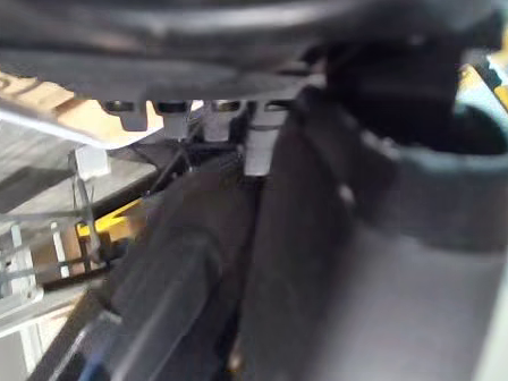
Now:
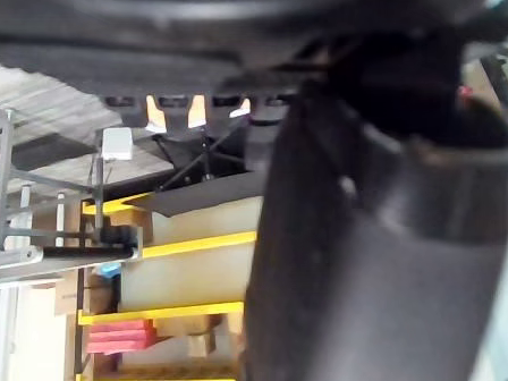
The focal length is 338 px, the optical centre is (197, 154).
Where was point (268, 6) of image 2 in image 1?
moved
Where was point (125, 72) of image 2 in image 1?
on the gripper
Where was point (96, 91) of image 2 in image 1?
on the gripper
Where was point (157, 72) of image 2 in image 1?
on the gripper
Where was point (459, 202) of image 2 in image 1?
on the gripper
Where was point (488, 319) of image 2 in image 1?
on the gripper
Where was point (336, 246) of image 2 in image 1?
on the gripper
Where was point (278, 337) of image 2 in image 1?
on the gripper
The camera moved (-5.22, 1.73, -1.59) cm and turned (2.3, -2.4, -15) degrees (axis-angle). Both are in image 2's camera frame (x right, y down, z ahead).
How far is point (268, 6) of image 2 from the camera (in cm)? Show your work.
Match in image 1: it moved, so can't triangulate
Depth by eye ≈ 4.9 cm
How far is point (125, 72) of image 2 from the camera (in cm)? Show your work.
Match in image 1: it moves with the camera, so can't triangulate
Depth by eye ≈ 6.1 cm
